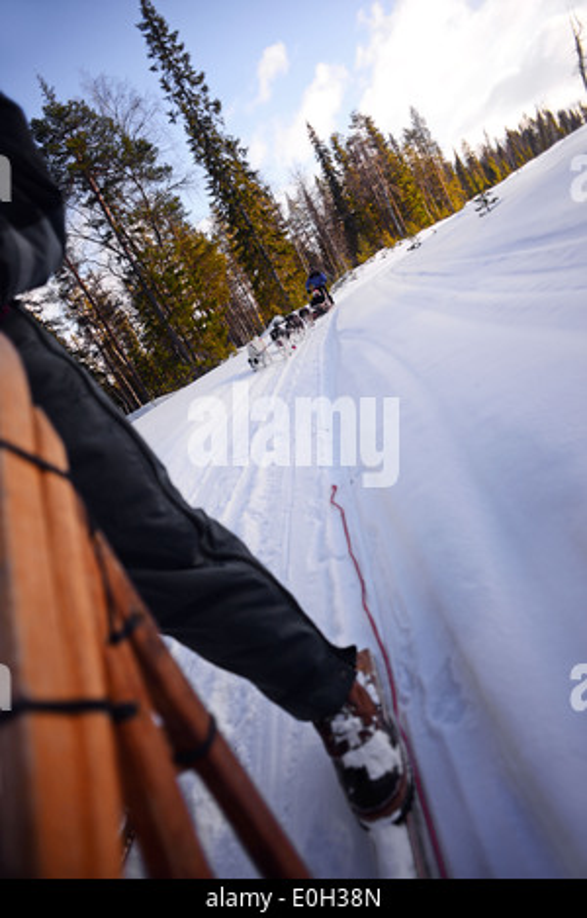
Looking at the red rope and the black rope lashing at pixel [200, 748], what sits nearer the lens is the black rope lashing.
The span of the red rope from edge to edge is 0.3 inches.
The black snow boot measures 5.1 inches across.
